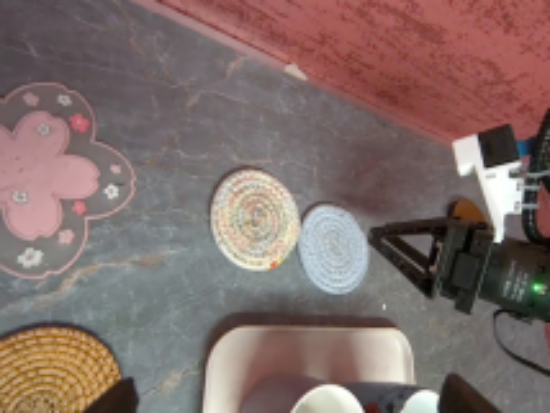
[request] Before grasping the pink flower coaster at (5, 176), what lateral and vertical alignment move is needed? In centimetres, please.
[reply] left by 21.7 cm; up by 0.6 cm
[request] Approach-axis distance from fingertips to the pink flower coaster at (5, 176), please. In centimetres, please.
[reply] 16.8 cm
